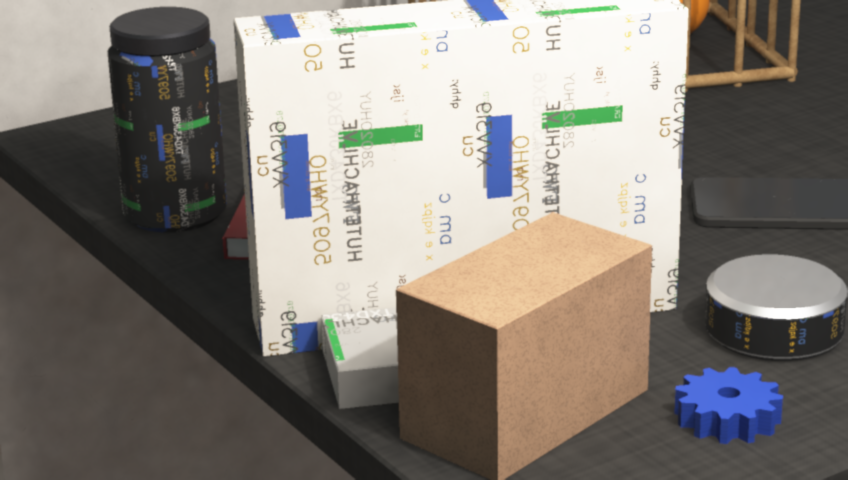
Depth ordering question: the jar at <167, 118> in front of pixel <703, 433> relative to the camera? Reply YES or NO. NO
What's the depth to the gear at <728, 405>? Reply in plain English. Its depth is about 104.8 centimetres.
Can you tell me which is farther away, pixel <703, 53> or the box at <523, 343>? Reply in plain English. Pixel <703, 53> is the more distant one.
